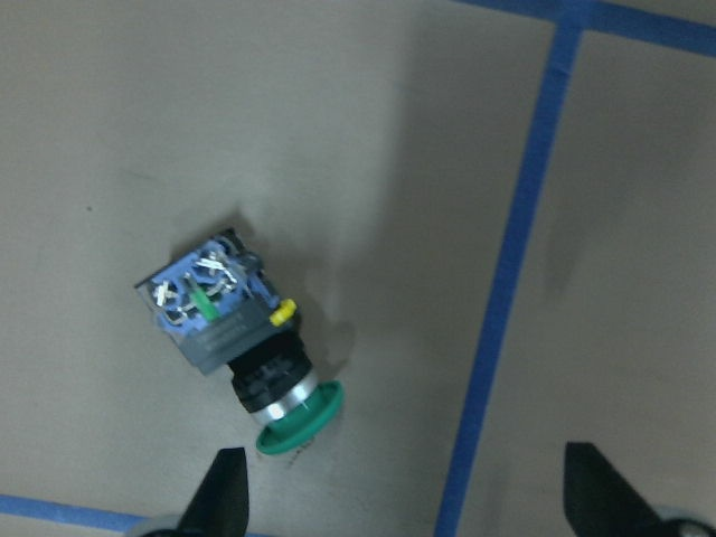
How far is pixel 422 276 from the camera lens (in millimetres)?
204

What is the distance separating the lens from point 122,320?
0.678 feet

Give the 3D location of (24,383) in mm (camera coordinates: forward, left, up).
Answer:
(212, 138, -46)

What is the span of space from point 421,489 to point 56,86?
0.216 meters

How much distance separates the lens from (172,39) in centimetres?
18.3

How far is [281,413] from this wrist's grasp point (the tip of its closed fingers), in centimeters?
4.8

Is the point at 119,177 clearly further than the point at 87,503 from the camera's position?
No

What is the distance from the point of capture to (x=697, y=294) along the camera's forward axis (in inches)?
8.22

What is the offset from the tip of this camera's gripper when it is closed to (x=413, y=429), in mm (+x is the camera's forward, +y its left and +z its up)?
(60, -10, -10)

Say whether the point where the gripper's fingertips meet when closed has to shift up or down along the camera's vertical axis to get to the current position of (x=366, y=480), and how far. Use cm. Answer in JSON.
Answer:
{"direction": "down", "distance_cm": 3.4}

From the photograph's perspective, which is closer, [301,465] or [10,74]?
[10,74]

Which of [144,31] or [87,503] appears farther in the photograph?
[87,503]

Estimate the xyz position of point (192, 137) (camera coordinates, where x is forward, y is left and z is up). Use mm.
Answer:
(191, 62, 49)

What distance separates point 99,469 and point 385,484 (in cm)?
12.3

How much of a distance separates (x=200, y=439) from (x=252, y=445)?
0.86 inches

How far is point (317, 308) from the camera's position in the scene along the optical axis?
0.678 ft

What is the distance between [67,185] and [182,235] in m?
0.046

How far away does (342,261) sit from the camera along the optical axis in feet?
0.664

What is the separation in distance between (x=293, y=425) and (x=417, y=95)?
0.418 feet

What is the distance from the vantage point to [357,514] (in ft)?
0.753

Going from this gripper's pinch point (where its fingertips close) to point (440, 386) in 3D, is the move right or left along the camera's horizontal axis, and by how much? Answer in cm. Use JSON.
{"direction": "right", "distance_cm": 2.0}

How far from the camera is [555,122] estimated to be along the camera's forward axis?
0.629 feet

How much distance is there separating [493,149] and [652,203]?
6.6 cm

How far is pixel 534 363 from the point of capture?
0.214 meters

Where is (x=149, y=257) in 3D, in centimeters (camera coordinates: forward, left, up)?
(20.1, 8.2, 0.5)
